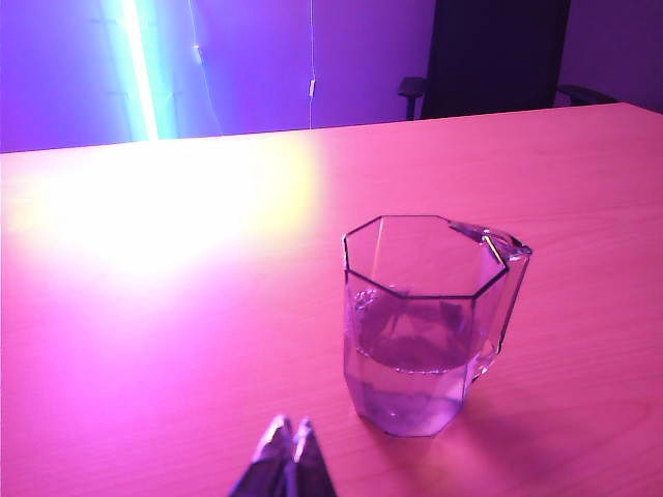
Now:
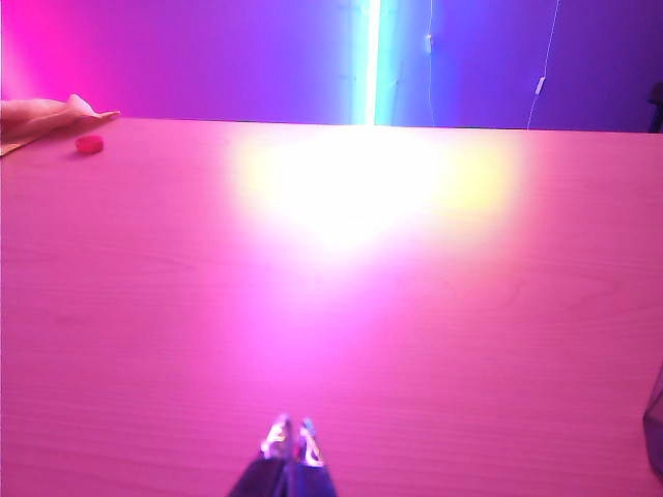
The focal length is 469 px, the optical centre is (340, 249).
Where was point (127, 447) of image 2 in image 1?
out of view
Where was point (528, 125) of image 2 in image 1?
[311, 125]
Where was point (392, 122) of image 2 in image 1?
[177, 134]
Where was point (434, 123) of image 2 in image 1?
[222, 131]
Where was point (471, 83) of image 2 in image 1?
[249, 89]
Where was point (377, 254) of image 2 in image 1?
[117, 277]
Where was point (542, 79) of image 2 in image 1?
[312, 81]
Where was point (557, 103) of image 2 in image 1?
[331, 102]
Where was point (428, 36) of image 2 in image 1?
[196, 46]
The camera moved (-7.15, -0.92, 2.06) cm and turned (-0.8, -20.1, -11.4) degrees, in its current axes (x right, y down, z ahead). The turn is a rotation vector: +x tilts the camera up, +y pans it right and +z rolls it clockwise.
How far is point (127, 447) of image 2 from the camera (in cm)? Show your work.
Match in image 1: out of view, so can't triangulate
Depth by eye ≈ 24.9 cm
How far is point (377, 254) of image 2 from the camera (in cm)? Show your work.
Match in image 1: (117, 277)
Lens distortion: small
Corrected for the turn = (117, 277) rotated by (0.8, 20.1, 11.4) degrees = (295, 243)
Disparity in x = 295 - 377 = -82 px
Pixels from centre = 295 - 340 = -45 px
Depth = (focal length * move right - pixels from centre * move ahead) / disparity = (469 * (-7.15) - (-45) * 2.06) / (-82) = (-3353.35 - (-92.7)) / (-82) = -3260.65 / (-82) = 39.8 cm
